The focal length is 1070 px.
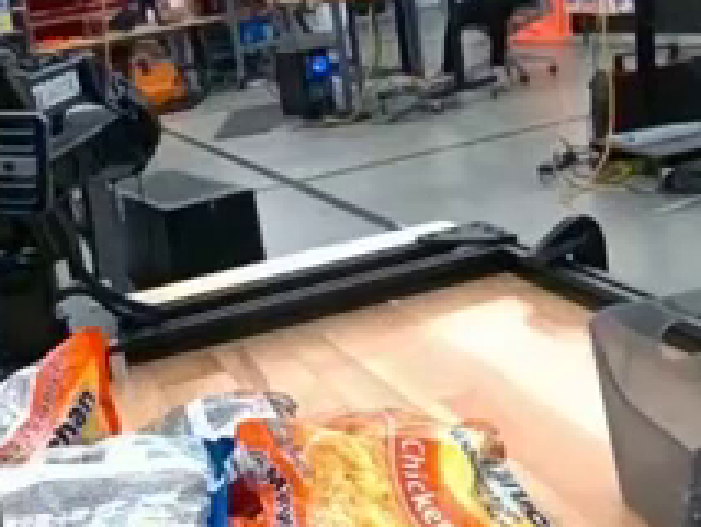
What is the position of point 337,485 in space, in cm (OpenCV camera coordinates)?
(-0.6, 8.9, 42.2)

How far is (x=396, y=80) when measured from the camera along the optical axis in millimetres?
5469

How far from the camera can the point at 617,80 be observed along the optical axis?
14.958 feet

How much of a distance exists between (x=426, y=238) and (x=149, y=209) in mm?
1855

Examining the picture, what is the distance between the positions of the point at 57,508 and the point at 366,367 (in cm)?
30.4

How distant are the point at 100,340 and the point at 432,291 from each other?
346 millimetres

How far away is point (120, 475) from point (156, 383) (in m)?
0.278

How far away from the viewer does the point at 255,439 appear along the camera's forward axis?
45.9 centimetres

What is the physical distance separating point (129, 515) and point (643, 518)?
22.9cm

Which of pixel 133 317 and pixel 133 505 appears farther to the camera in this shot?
pixel 133 317

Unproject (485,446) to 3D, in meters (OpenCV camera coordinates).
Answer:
(0.054, 0.076, 0.444)

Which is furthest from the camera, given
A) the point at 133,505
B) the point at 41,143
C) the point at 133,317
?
the point at 133,317

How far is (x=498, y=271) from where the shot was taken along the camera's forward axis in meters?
0.868

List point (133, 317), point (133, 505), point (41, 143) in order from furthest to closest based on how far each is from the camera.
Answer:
point (133, 317), point (41, 143), point (133, 505)

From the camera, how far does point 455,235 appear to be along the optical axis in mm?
909

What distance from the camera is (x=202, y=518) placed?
42.7cm

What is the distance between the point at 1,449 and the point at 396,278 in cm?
39.8

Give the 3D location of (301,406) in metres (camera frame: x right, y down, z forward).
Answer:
(-0.032, 0.089, 0.662)

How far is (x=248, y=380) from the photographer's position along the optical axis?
0.718 m

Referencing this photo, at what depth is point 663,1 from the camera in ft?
14.057

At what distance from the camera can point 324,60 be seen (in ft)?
17.121
